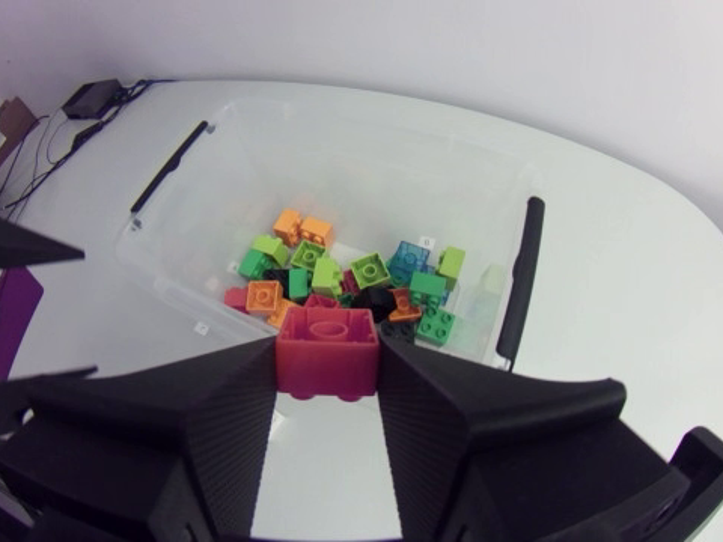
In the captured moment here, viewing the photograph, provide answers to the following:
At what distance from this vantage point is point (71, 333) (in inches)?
14.93

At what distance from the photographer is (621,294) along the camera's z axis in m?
0.34

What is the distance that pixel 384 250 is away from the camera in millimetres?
375

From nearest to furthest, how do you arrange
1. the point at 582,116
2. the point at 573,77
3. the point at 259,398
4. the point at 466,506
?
the point at 466,506
the point at 259,398
the point at 573,77
the point at 582,116

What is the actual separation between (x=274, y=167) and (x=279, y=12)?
347 mm

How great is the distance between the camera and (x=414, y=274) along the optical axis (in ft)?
1.03

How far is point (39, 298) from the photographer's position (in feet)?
1.35

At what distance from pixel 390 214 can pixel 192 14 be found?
58.7cm

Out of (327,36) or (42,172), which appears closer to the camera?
(327,36)

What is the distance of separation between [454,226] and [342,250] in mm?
145

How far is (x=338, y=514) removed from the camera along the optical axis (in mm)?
273

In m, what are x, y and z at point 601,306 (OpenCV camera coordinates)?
(0.288, 0.046, 0.336)

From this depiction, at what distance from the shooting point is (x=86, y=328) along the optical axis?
1.249ft

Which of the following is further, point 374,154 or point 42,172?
point 42,172

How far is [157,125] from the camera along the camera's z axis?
1.878ft

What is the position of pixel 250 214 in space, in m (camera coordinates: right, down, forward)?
(-0.121, -0.062, 0.358)

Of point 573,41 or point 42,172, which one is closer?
point 573,41

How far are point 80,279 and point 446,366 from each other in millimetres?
590

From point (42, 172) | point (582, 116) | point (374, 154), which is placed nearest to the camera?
point (374, 154)

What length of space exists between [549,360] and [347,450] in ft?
0.75

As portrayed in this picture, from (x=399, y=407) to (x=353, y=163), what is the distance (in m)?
0.24

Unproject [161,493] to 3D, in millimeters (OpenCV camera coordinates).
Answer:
(-23, 28, 30)

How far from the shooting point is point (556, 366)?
315 mm
